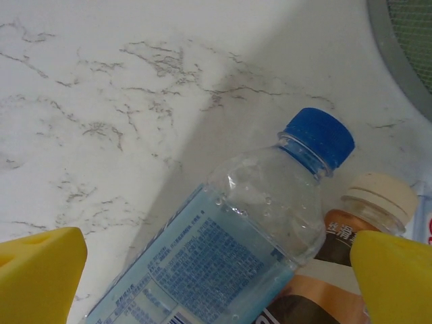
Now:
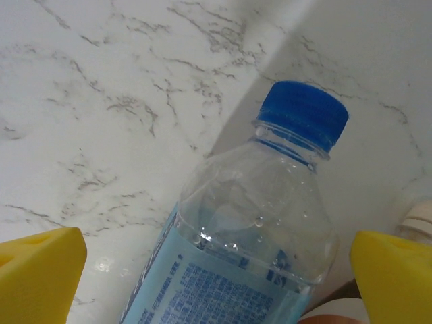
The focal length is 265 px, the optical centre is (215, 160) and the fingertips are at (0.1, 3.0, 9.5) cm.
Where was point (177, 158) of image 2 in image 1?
[143, 165]
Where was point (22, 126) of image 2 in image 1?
[19, 157]
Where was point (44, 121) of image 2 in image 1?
[35, 150]
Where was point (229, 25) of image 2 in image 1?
[170, 54]
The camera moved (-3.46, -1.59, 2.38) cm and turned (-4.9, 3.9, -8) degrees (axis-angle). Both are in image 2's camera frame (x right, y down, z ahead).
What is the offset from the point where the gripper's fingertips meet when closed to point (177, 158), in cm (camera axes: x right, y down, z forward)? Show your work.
Same point in image 1: (143, 165)
Lens distortion: small
Without the rotation = (143, 165) rotated by (4.9, -3.9, 8) degrees = (125, 131)
Disparity in x = 125 - 177 = -52 px
Pixels from centre = 125 - 215 = -90 px
Depth = (focal length * move right - pixels from centre * move ahead) / disparity = (265 * (-3.46) - (-90) * 2.38) / (-52) = (-916.9 - (-214.2)) / (-52) = -702.7 / (-52) = 13.5 cm
Right of the camera = (x - centre x) * depth / focal length = (177 - 215) * 13.5 / 265 = -1.9 cm
Down from the camera = (y - centre y) * depth / focal length = (158 - 160) * 13.5 / 265 = -0.1 cm
From the fingertips = (right, down, depth) - fingertips = (-1.9, -0.1, 13.5) - (0.1, 3.0, 9.5) = (-2.0, -3.1, 4.0) cm
Between the fingers? no
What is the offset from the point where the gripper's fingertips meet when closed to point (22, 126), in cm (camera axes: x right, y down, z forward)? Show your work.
Same point in image 1: (19, 157)
Lens distortion: small
Without the rotation = (19, 157) rotated by (4.9, -3.9, 8) degrees = (-8, 103)
Disparity in x = -8 - 22 = -30 px
Pixels from centre = -8 - 215 = -223 px
Depth = (focal length * move right - pixels from centre * move ahead) / disparity = (265 * (-3.46) - (-223) * 2.38) / (-30) = (-916.9 - (-530.74)) / (-30) = -386.16 / (-30) = 12.9 cm
Right of the camera = (x - centre x) * depth / focal length = (22 - 215) * 12.9 / 265 = -9.4 cm
Down from the camera = (y - centre y) * depth / focal length = (126 - 160) * 12.9 / 265 = -1.7 cm
From the fingertips = (right, down, depth) - fingertips = (-9.4, -1.7, 12.9) - (0.1, 3.0, 9.5) = (-9.5, -4.7, 3.4) cm
Between the fingers? no
